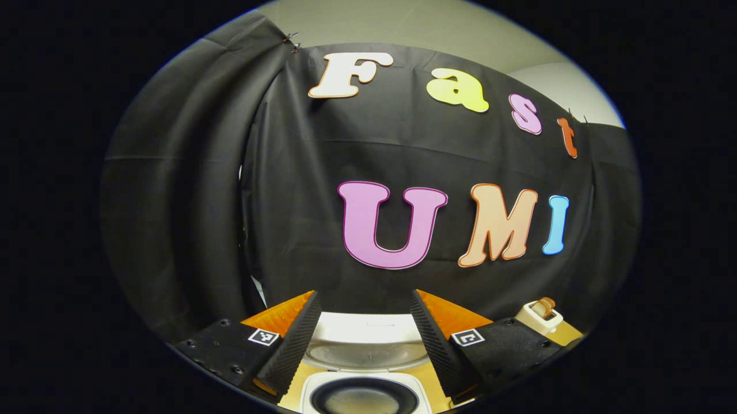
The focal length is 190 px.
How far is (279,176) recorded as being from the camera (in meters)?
0.444

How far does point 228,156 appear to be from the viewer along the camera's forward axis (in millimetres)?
348

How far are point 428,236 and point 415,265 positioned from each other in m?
0.109

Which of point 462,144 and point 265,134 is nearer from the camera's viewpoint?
point 265,134

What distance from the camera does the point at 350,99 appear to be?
0.461 m

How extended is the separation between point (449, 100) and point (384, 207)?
44.6cm

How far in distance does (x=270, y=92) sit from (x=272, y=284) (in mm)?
661

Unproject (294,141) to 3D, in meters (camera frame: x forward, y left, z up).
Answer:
(0.460, 0.207, 0.223)

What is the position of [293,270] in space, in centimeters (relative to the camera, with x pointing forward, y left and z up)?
(46.7, 20.8, -19.3)

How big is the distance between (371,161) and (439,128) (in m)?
0.231

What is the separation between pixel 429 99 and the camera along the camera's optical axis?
447 millimetres

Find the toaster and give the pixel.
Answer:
[538, 314]

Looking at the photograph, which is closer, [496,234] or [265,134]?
[265,134]

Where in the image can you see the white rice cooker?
(368, 397)

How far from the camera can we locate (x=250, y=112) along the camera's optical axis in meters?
0.361

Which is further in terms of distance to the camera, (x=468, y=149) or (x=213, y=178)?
(x=468, y=149)

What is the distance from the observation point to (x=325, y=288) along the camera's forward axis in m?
0.495

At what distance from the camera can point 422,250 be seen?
1.611 ft

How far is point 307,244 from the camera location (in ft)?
1.569
